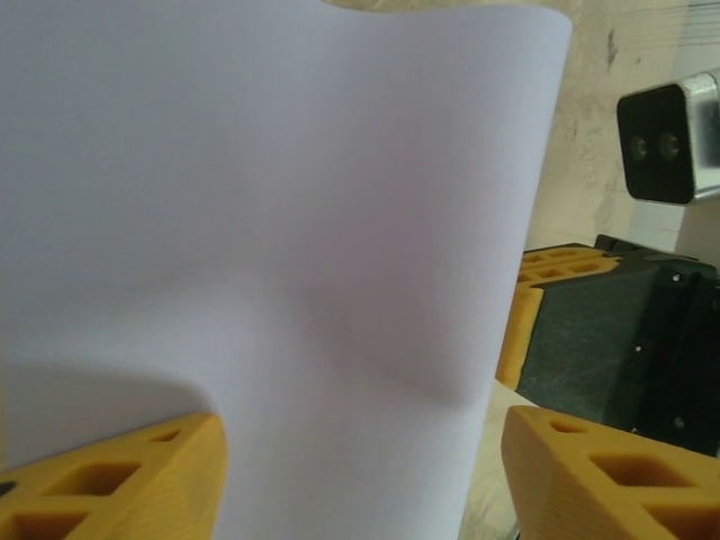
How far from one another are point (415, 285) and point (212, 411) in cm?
6.4

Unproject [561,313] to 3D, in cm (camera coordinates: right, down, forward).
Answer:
(6.5, 1.5, 13.7)

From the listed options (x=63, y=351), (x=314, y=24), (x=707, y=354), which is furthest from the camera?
(x=707, y=354)

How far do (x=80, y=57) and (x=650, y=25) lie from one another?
45.2 centimetres

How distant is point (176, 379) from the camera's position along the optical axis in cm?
8.8

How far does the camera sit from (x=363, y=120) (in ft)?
0.367

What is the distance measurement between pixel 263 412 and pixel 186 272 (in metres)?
0.044

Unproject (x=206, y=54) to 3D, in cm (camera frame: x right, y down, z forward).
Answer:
(-2.6, -3.7, 7.7)

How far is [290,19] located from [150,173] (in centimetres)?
4.3

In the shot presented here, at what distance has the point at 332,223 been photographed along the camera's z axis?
11.1 cm

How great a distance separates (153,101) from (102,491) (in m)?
0.066

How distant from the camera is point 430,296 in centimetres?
12.8

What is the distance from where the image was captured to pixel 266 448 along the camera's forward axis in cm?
11.1

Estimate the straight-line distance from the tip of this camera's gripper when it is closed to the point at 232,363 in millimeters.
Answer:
31

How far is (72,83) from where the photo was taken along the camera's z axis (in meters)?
0.062

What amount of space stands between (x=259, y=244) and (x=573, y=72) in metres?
0.223

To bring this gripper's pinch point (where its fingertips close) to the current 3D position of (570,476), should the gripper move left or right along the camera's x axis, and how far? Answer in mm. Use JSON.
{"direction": "right", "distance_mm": 31}

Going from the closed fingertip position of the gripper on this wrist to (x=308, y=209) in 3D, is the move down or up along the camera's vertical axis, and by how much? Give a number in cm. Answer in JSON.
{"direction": "up", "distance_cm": 4.8}

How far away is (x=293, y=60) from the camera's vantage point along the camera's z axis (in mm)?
92

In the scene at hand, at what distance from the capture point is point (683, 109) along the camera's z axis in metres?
0.139

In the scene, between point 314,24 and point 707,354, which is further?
point 707,354

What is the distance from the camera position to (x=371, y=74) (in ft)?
0.362

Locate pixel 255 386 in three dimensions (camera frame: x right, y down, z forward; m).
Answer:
(-0.024, 0.029, 0.105)

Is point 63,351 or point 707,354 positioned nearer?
point 63,351

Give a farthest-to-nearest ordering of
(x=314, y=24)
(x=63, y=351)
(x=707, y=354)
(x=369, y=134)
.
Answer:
(x=707, y=354) > (x=369, y=134) > (x=314, y=24) > (x=63, y=351)

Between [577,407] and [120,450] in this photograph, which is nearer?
[120,450]

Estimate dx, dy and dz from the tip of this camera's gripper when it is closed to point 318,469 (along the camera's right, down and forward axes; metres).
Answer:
(-0.011, 0.023, 0.030)
